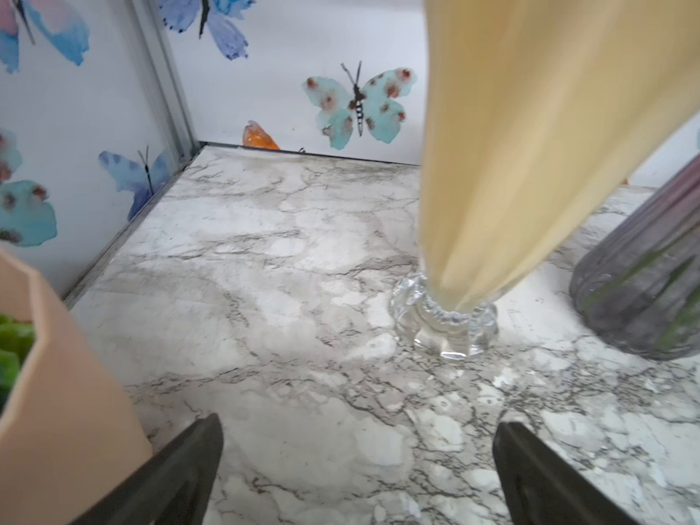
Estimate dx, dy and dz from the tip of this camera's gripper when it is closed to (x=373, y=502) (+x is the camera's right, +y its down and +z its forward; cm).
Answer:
(1.1, 7.6, 7.1)

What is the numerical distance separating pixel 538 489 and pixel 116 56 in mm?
487

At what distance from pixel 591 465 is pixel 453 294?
0.441 feet

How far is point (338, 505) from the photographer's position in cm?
16.3

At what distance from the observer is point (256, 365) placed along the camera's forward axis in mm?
215

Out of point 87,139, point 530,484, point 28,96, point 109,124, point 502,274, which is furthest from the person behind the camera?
point 109,124

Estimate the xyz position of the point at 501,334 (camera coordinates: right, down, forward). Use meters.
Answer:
(0.129, 0.058, 0.245)

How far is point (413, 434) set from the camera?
190mm

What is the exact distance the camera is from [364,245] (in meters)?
0.31

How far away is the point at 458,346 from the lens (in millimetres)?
219

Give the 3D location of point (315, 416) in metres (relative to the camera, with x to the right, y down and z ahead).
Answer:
(-0.023, 0.096, 0.194)

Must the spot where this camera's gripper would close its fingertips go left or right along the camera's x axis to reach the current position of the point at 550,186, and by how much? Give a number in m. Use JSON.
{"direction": "right", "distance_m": 0.078}

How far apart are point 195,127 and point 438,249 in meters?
0.43

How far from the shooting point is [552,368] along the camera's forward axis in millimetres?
227

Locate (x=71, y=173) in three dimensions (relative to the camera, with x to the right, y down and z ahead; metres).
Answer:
(-0.279, -0.083, 0.304)

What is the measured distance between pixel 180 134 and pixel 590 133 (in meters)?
0.48

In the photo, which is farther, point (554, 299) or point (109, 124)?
point (109, 124)

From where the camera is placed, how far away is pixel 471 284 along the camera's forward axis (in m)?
0.18

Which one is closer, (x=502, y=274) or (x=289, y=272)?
(x=502, y=274)

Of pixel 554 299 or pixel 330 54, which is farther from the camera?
pixel 330 54

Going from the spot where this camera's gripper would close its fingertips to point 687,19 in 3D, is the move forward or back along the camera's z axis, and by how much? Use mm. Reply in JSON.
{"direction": "back", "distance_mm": 22}

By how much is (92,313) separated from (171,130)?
0.28m

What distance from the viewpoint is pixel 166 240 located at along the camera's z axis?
0.966 ft

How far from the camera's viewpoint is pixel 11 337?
0.364 ft

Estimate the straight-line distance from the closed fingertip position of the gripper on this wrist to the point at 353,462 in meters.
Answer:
0.10

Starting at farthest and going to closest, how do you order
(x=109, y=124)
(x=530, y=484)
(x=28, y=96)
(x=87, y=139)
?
(x=109, y=124), (x=87, y=139), (x=28, y=96), (x=530, y=484)

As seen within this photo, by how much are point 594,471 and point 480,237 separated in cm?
16.7
